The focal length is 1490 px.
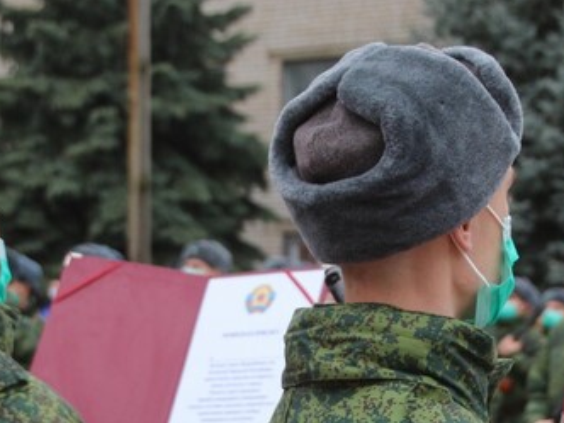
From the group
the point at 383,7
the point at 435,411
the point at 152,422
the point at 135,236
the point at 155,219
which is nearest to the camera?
the point at 435,411

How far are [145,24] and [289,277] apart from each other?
38.6 feet

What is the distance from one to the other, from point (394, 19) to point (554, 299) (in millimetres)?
12985

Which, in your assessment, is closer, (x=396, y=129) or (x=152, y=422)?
(x=396, y=129)

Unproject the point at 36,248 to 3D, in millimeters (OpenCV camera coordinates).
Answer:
(-2924, 451, 18159)

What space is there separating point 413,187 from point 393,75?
155 mm

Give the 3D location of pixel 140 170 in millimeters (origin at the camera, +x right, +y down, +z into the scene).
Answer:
(-1434, -412, 15367)

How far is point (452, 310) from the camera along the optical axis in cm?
210

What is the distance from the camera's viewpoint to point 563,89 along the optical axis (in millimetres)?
15232

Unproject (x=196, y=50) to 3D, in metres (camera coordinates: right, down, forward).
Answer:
(-1.06, -2.01, 18.87)

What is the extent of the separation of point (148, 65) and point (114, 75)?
2.71m

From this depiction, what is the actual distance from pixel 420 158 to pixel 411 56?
0.16m

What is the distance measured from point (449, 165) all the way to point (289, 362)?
1.26 feet

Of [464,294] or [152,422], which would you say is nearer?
[464,294]

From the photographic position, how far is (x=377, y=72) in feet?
6.59

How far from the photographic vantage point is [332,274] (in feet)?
10.5

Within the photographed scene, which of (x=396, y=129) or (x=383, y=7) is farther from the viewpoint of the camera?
(x=383, y=7)

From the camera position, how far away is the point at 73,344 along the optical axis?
4262 millimetres

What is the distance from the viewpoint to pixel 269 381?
3.96 metres

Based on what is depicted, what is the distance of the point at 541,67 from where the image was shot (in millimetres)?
16117

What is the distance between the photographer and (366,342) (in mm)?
2011

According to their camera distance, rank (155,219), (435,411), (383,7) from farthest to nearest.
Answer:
(383,7) > (155,219) > (435,411)

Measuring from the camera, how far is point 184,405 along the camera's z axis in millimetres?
3955
